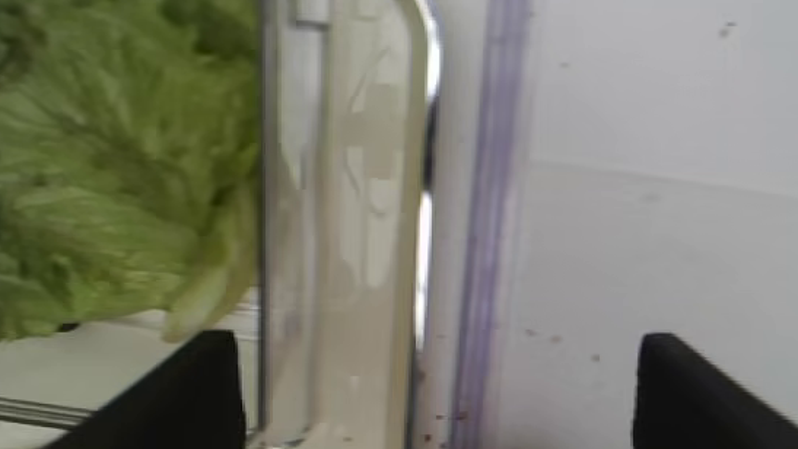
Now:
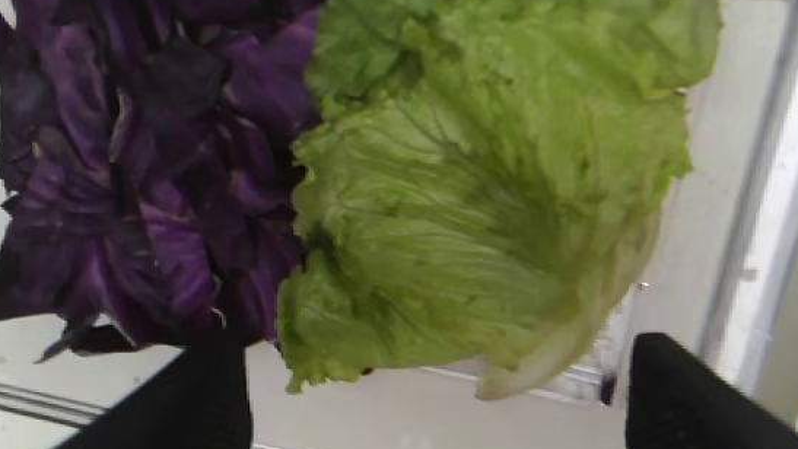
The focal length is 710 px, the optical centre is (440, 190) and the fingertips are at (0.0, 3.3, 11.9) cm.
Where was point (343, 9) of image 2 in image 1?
out of view
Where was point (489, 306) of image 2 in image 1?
[145, 258]
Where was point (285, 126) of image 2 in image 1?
out of view
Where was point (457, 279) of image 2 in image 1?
[114, 236]
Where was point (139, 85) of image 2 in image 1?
out of view
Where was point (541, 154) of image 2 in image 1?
[123, 118]
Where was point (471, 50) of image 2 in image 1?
[53, 34]
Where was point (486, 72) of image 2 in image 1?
[66, 51]
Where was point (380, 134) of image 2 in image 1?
[4, 114]
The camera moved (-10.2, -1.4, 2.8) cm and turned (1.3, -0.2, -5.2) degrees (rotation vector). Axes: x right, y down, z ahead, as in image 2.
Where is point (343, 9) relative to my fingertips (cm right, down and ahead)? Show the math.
In image 1: out of view, so can't triangulate
Depth by eye ≈ 16.6 cm
Right of the camera = (x - centre x) * depth / focal length = (343 - 440) * 16.6 / 710 = -2.3 cm
Down from the camera = (y - centre y) * depth / focal length = (9 - 190) * 16.6 / 710 = -4.2 cm
Offset = (right, down, depth) - fingertips = (-2.3, -4.2, 16.6) - (0.0, 3.3, 11.9) = (-2.3, -7.5, 4.7) cm
Is that point where the fingertips would close? no
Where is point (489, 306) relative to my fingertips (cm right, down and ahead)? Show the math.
In image 1: (145, 258)
Lens distortion: small
Corrected for the turn = (145, 258) rotated by (-1.3, 0.2, 5.2) degrees = (142, 247)
Disparity in x = 142 - 489 = -347 px
Pixels from centre = 142 - 440 = -298 px
Depth = (focal length * move right - pixels from centre * move ahead) / disparity = (710 * (-10.2) - (-298) * 2.8) / (-347) = (-7242 - (-834.4)) / (-347) = -6407.6 / (-347) = 18.5 cm
Right of the camera = (x - centre x) * depth / focal length = (489 - 440) * 18.5 / 710 = 1.3 cm
Down from the camera = (y - centre y) * depth / focal length = (306 - 190) * 18.5 / 710 = 3.0 cm
Offset = (right, down, depth) - fingertips = (1.3, 3.0, 18.5) - (0.0, 3.3, 11.9) = (1.3, -0.3, 6.6) cm
Is that point where the fingertips would close? no
